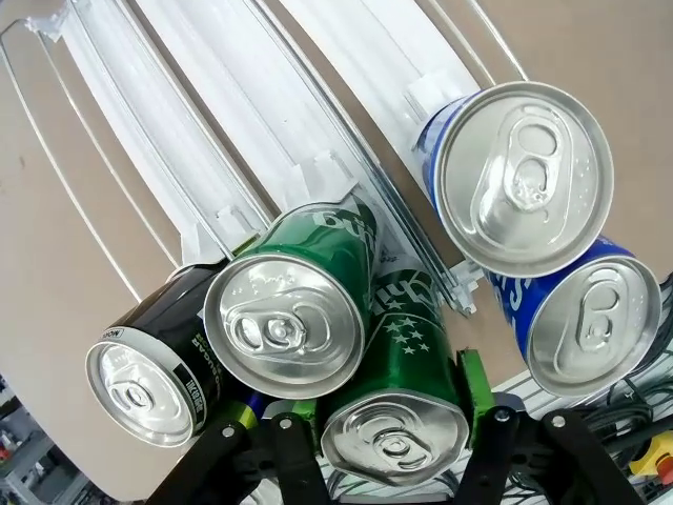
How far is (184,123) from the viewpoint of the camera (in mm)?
233

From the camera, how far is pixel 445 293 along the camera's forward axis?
24.5 cm

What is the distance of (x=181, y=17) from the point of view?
0.208 metres

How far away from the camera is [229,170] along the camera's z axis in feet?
0.785

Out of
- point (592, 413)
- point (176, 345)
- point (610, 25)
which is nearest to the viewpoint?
point (176, 345)

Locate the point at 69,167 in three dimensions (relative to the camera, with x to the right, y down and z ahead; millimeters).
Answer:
(-230, -77, 268)

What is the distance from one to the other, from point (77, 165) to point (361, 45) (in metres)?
0.248

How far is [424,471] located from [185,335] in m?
0.101

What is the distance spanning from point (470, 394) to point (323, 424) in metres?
0.048

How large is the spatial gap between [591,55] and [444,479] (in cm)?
55.6

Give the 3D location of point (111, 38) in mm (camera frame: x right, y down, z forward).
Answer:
(-169, -165, 219)

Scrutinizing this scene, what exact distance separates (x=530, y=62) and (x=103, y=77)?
0.985 ft

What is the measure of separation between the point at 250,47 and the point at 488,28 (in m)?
0.148

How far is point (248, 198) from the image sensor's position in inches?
9.58

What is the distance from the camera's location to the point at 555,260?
0.091 metres

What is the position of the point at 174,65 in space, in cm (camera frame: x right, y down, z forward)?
(-11.0, -13.0, 22.1)

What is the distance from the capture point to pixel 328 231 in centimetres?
12.9

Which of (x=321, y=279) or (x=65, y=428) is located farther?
(x=65, y=428)

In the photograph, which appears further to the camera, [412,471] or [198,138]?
[198,138]

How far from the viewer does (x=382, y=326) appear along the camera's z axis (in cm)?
14.2

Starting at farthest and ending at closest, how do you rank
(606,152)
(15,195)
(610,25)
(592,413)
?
1. (592,413)
2. (15,195)
3. (610,25)
4. (606,152)

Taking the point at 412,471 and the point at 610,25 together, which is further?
the point at 610,25

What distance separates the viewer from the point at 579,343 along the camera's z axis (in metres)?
0.099
